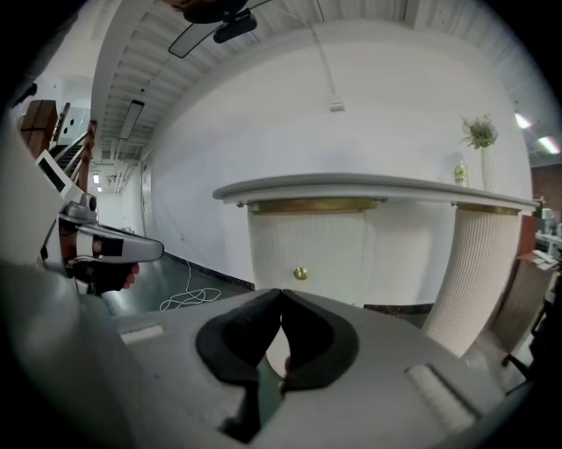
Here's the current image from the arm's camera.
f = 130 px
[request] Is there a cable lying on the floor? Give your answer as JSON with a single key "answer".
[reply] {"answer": "yes"}
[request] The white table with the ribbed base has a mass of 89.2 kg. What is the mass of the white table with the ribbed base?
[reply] The white table with the ribbed base has a mass of 89.2 kg.
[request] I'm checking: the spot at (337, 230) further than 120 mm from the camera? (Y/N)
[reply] Y.
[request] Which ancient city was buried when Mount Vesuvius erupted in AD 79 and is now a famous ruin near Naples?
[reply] Pompeii was buried by the eruption of Mount Vesuvius in AD 79.
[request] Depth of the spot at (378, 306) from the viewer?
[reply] 669 mm.
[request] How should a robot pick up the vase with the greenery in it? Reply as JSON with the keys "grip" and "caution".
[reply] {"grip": "Hold the body of the vase gently from the sides and keep it upright", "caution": "Move slowly so it doesn't tip and the stems aren't crushed"}
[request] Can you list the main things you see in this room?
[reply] I can see a white table with a ribbed base, a vase with greenery, a bottle, a white cable on the floor, a white wall and a dark gripper in front.
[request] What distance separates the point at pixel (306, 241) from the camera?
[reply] 241 mm.
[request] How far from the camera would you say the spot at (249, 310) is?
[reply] 74 mm.
